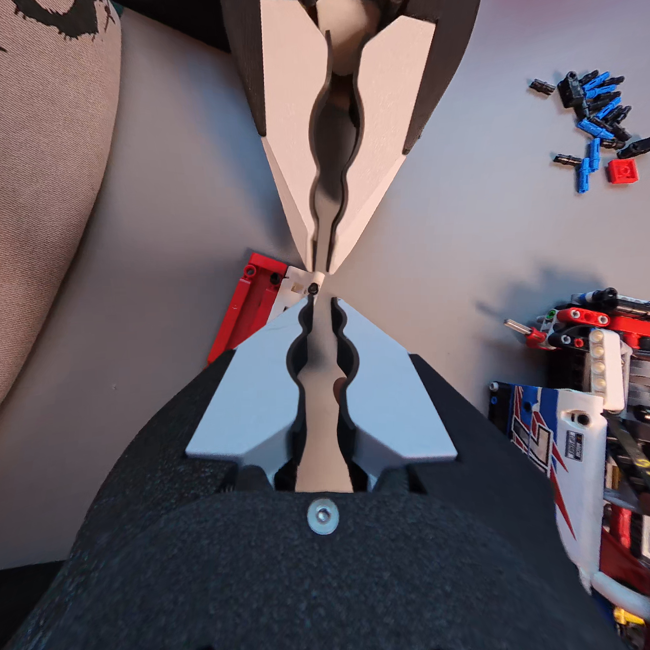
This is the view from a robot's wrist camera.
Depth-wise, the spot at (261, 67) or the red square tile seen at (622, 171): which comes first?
The spot at (261, 67)
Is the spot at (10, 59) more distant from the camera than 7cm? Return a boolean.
True
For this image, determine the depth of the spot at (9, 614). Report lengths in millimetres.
131mm
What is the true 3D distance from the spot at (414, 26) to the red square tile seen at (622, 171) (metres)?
0.200m
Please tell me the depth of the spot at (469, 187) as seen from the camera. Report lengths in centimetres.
18.9cm
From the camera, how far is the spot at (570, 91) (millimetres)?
194mm
